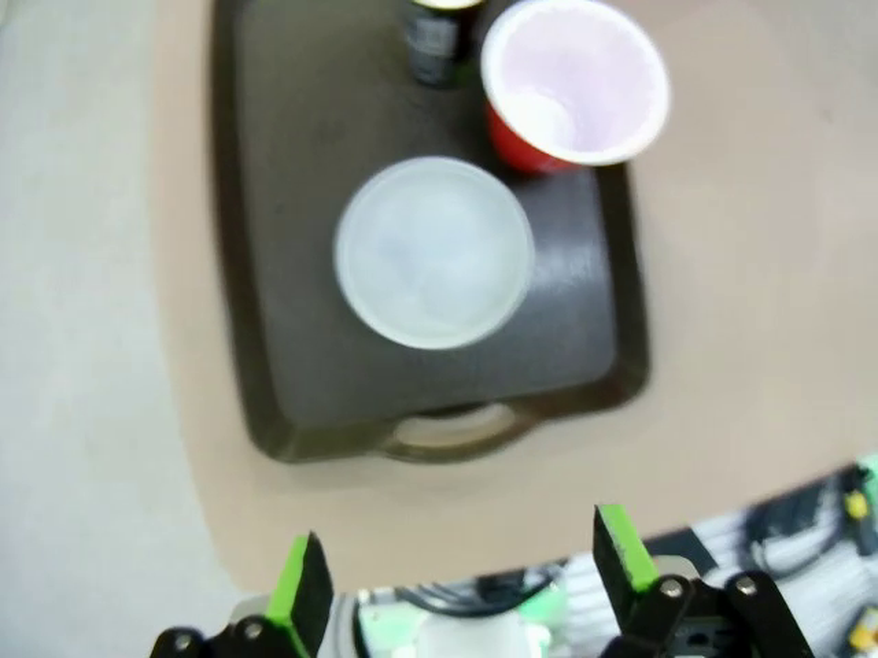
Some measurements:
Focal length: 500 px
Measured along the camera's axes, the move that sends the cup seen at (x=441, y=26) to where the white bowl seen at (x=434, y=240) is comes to 4 mm to the left, 103 mm down and 94 mm forward.
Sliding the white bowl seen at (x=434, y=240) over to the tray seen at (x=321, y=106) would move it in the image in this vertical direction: up.
